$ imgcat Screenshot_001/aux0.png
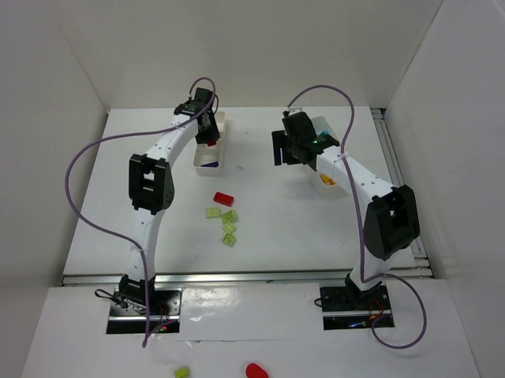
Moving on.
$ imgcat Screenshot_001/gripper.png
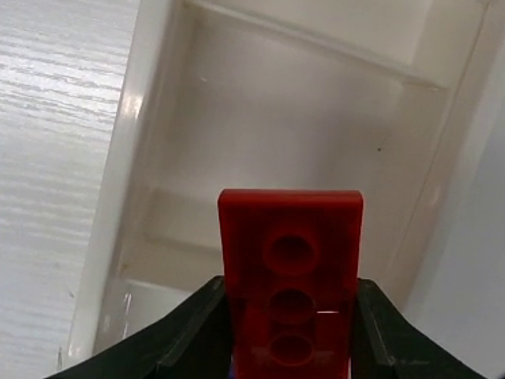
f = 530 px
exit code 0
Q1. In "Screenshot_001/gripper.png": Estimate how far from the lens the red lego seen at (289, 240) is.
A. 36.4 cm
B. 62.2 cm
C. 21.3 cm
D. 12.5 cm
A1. D. 12.5 cm

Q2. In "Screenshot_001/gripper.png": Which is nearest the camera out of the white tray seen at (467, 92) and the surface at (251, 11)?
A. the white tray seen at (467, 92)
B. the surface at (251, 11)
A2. A. the white tray seen at (467, 92)

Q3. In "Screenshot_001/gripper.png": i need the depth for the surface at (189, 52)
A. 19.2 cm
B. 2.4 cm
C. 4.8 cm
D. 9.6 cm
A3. A. 19.2 cm

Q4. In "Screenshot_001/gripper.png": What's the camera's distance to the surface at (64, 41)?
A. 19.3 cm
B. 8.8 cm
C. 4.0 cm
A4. A. 19.3 cm

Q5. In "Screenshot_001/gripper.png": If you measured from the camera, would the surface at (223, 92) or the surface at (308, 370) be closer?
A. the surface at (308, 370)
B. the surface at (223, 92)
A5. A. the surface at (308, 370)

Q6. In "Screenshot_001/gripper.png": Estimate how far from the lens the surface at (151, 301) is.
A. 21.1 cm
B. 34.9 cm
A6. A. 21.1 cm

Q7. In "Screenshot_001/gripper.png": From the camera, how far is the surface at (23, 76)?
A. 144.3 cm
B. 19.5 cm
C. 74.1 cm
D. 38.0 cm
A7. B. 19.5 cm

